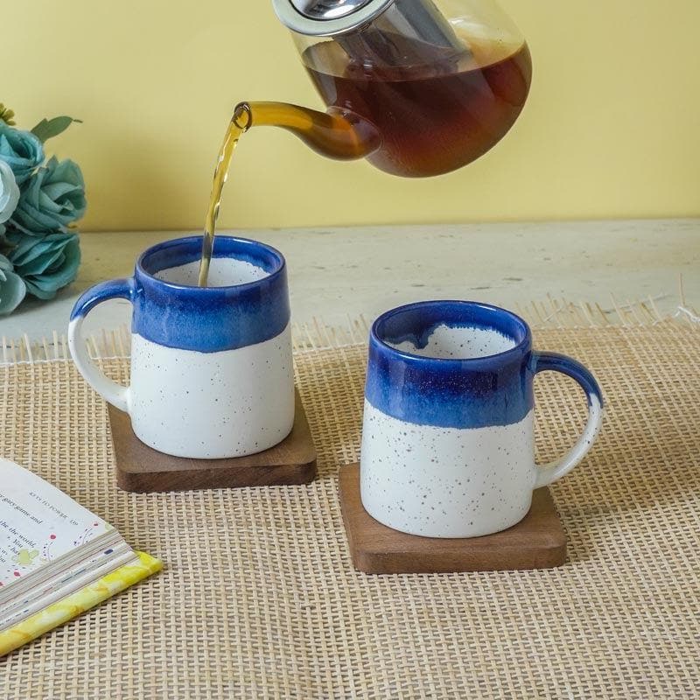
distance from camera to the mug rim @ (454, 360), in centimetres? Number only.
82.9
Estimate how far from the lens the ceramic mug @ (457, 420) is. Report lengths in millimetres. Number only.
832
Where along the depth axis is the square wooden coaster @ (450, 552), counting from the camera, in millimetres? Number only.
854
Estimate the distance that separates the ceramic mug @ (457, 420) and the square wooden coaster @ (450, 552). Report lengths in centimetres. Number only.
7.0
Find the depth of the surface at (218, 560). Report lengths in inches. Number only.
34.0
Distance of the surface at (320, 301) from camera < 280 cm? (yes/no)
Yes
